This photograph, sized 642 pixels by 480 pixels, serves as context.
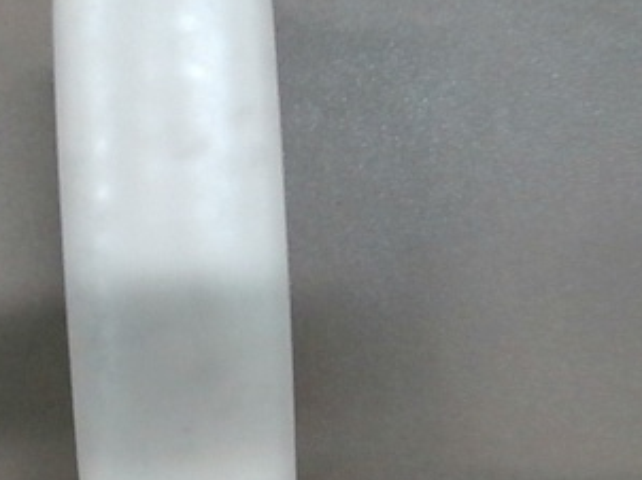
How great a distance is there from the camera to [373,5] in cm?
19.0

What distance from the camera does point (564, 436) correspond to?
197 millimetres

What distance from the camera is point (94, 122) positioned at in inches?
5.29

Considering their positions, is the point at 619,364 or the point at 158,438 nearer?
the point at 158,438

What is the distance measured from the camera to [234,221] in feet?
0.449

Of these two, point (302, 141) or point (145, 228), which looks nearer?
point (145, 228)

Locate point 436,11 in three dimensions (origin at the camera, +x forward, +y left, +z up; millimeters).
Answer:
(191, -26, 52)

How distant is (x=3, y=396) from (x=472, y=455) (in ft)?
0.364

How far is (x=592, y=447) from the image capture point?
0.650ft

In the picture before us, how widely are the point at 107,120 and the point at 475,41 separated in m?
0.095

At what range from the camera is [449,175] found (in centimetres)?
19.3

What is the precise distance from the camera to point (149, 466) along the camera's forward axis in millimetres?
135

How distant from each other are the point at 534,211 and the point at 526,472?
2.41 inches

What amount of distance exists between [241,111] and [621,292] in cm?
10.8

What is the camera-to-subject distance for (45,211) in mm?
185

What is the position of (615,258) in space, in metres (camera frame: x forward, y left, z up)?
(0.198, -0.068, -0.004)

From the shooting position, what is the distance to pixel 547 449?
0.197 m

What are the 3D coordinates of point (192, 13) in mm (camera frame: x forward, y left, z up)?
(133, 21, 37)

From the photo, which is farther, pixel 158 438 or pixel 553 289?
pixel 553 289

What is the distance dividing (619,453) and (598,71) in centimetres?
9.0

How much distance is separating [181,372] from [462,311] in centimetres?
8.2
